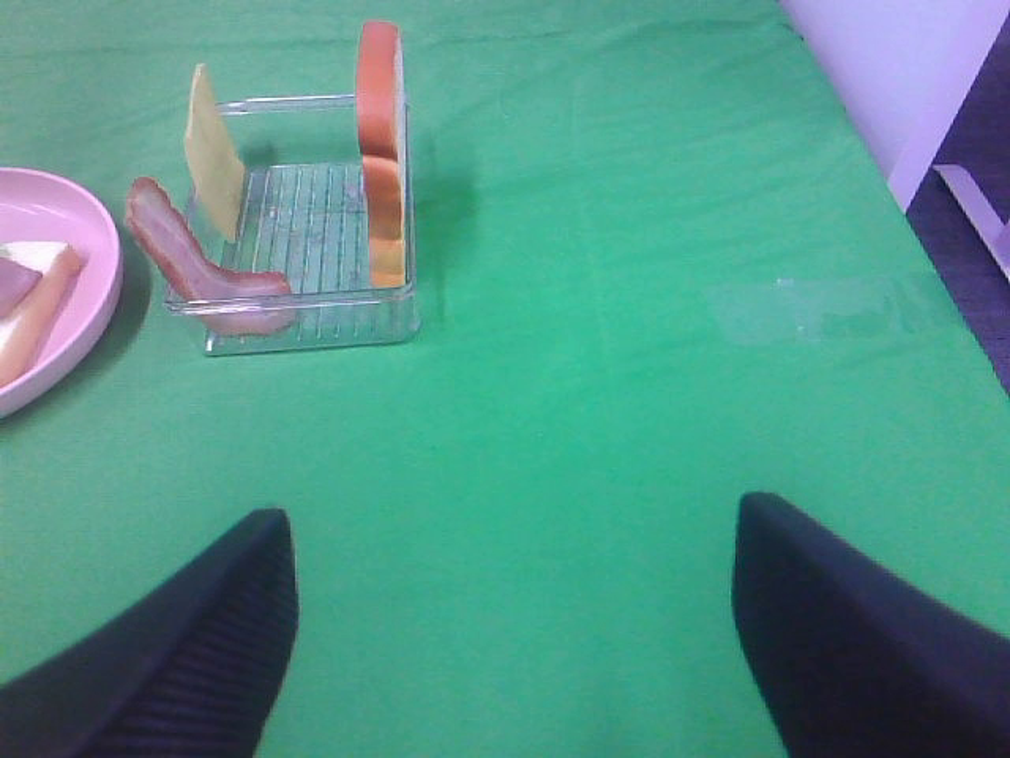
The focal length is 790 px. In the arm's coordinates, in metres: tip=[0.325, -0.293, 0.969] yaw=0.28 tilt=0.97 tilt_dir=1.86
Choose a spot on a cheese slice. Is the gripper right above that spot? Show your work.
Cheese slice: at (26, 327)
Going straight down, the gripper lands: below the picture
Gap right in the picture ≈ -0.261 m
Gap up in the picture ≈ 0.222 m
Picture right, in the arm's axes = (cos(yaw), sin(yaw)) = (cos(0.28), sin(0.28)) = (0.961, 0.276)
Picture up, in the arm's axes = (-sin(yaw), cos(yaw)) = (-0.276, 0.961)
Move = gap right × picture right + gap up × picture up = -0.261 × (0.961, 0.276) + 0.222 × (-0.276, 0.961) = (-0.312, 0.141) m
New position = tip + move = (0.325, -0.293) + (-0.312, 0.141) = (0.013, -0.152) m
Distance to move = √((-0.312)² + 0.141²) = 0.342 m
Lined up (within 0.02 m)? 0.342 ≥ 0.02, so no
